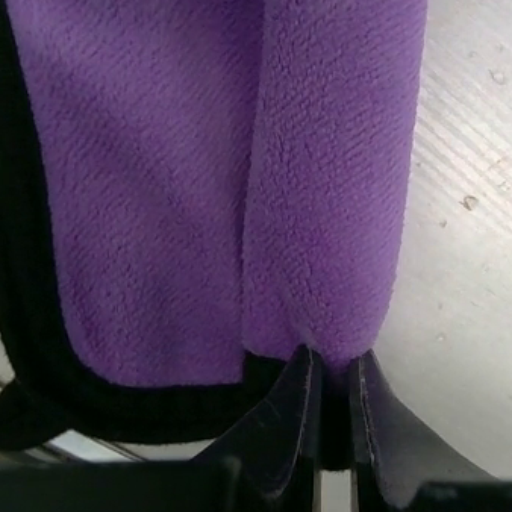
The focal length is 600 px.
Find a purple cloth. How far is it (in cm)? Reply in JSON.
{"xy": [220, 65], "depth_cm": 14.1}
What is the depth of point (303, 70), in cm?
13.0
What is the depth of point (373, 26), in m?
0.128
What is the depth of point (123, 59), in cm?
13.5
